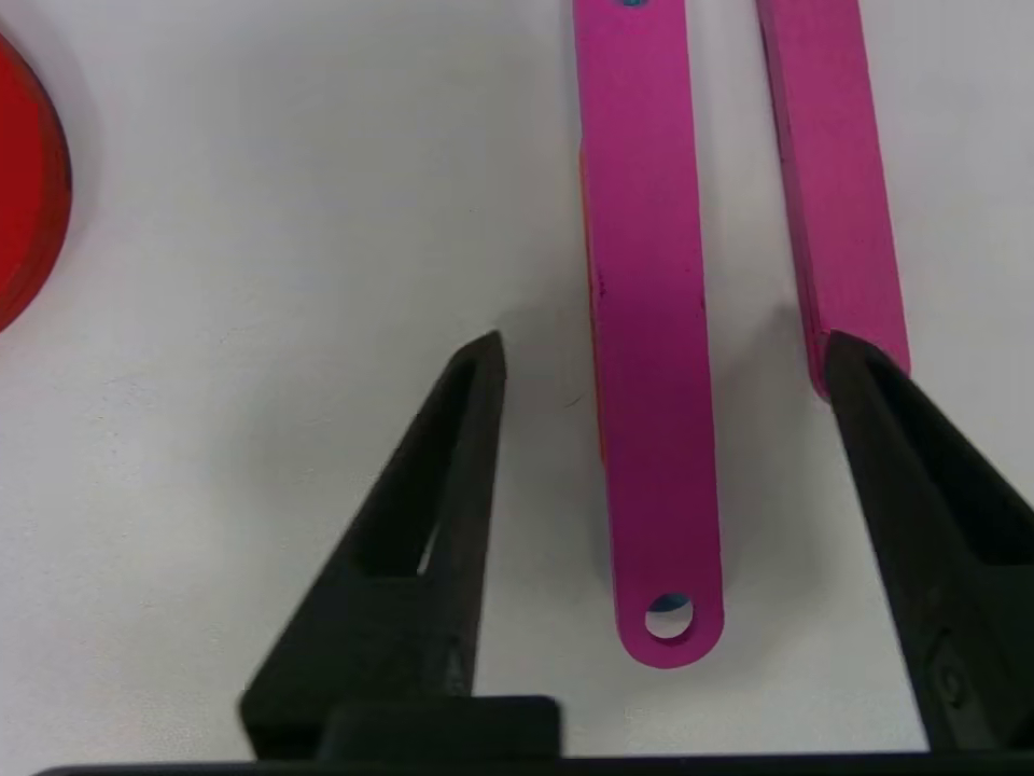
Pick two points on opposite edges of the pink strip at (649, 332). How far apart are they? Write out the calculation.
True span ≈ 2.0 cm
Opposite edges: (594, 336), (706, 328)
Span in pixels = √((706 - 594)² + (336 - 328)²) = 112 px
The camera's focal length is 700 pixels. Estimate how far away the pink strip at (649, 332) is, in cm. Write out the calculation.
Depth = focal length · true span / span in pixels = 700 · 2.0 / 112 = 12.5 cm
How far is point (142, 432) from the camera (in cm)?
11.8
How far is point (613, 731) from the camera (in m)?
0.13
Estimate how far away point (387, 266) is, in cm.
12.5
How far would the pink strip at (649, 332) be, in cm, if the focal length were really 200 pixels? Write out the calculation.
Depth = focal length · true span / span in pixels = 200 · 2.0 / 112 = 3.6 cm
